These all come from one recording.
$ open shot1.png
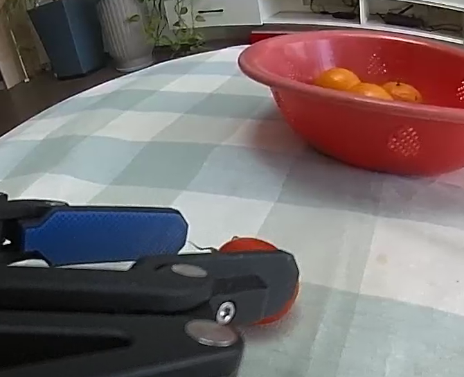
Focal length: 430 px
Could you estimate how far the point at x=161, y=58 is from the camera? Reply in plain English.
2.34 m, roughly.
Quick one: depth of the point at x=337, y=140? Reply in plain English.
That's 0.23 m.
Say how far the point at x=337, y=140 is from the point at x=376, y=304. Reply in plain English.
Just about 0.10 m.
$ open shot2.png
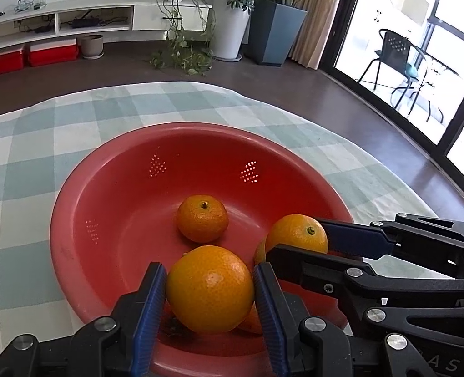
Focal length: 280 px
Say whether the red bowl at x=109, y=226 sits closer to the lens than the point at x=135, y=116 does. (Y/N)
Y
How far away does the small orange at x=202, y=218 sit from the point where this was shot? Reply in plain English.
I'd estimate 0.20 m.
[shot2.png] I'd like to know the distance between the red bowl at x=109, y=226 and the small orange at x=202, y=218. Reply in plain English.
The distance is about 0.07 m.
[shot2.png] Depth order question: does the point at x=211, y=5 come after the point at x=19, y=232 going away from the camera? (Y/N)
Y
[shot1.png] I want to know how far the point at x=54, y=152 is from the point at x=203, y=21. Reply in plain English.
The distance is about 1.99 m.
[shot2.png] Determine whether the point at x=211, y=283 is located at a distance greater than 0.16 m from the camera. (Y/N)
N
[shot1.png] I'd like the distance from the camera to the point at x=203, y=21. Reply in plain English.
2.11 m or so.
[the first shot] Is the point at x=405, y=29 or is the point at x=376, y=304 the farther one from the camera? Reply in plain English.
It's the point at x=405, y=29.
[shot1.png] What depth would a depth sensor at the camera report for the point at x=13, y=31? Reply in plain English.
I'd estimate 2.66 m.
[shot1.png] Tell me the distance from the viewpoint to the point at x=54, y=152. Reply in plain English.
That's 0.31 m.
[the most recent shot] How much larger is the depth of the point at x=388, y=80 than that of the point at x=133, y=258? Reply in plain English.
Around 2.06 m deeper.
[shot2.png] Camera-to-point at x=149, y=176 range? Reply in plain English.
0.22 m.
